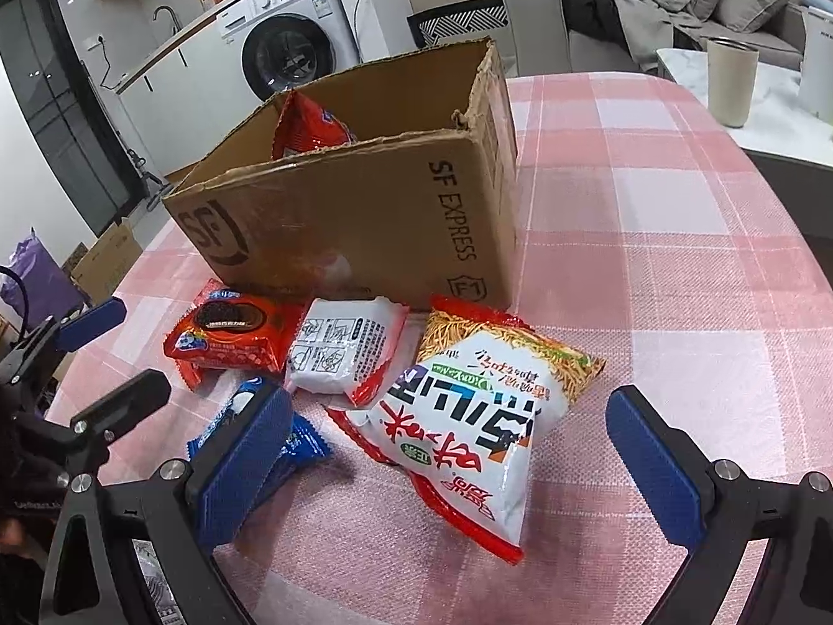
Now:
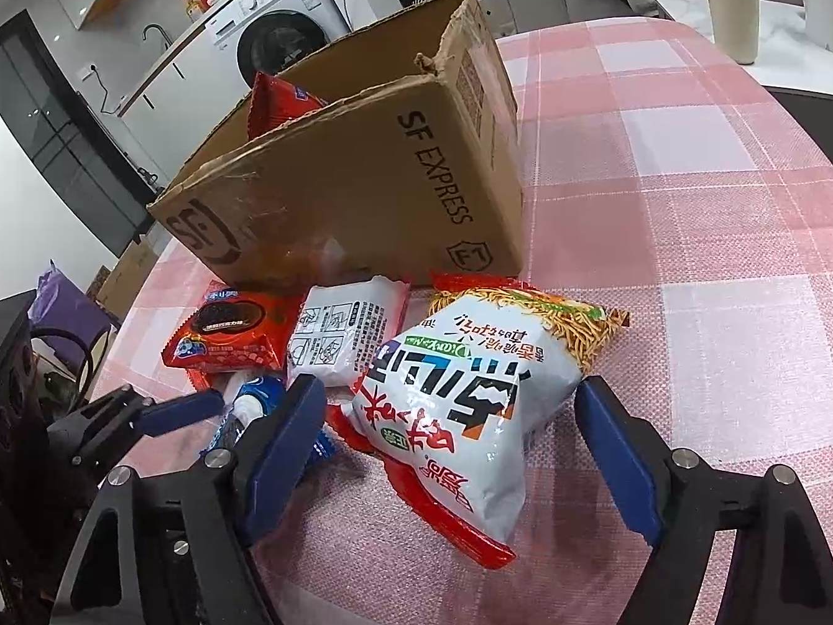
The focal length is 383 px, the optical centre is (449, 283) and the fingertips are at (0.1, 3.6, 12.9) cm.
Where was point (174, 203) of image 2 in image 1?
[191, 200]
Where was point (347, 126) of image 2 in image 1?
[381, 162]
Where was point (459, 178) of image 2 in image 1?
[472, 222]
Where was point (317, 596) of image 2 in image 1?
[302, 586]
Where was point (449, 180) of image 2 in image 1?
[463, 222]
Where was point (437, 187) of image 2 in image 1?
[451, 227]
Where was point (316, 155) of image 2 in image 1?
[346, 183]
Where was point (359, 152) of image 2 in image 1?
[387, 186]
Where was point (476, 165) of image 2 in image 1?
[490, 213]
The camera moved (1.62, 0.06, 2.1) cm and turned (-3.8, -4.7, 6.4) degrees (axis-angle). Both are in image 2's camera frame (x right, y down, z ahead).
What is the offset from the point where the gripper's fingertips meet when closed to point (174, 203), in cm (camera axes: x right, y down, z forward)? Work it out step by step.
In image 1: (191, 200)
Lens distortion: too large to triangulate
Depth by eye: about 18.2 cm
Right of the camera: about -16.5 cm
Down from the camera: about -4.8 cm
Offset = (right, down, depth) - fingertips = (-16.5, -4.8, 18.2) - (0.1, 3.6, 12.9) = (-16.6, -8.4, 5.3) cm
Would closing now pinch that exact spot? no
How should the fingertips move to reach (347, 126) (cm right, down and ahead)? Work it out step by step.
In image 1: (381, 162)
Lens distortion: too large to triangulate
Depth by eye: about 13.0 cm
Right of the camera: about -3.8 cm
Down from the camera: about -5.8 cm
Offset = (right, down, depth) - fingertips = (-3.8, -5.8, 13.0) - (0.1, 3.6, 12.9) = (-3.9, -9.4, 0.1) cm
Would closing now pinch that exact spot? no
